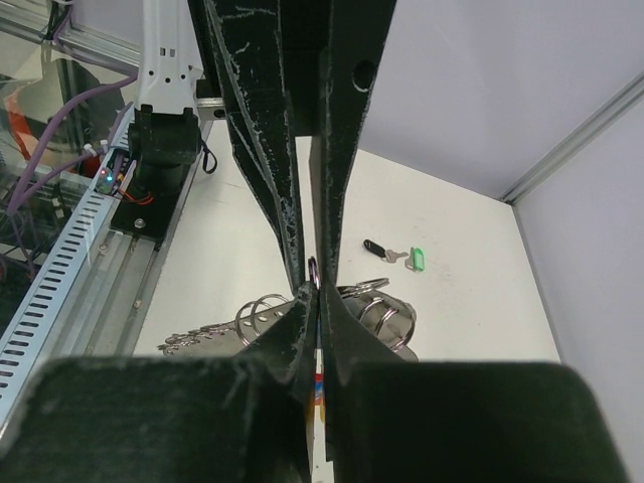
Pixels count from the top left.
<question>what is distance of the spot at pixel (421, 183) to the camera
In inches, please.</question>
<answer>About 33 inches</answer>
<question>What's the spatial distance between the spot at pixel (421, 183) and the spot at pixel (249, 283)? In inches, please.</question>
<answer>About 18 inches</answer>
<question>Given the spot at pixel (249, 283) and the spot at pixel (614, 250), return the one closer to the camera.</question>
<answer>The spot at pixel (249, 283)</answer>
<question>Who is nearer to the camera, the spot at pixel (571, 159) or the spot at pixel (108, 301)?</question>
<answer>The spot at pixel (108, 301)</answer>
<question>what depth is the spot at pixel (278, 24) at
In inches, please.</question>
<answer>About 4 inches</answer>
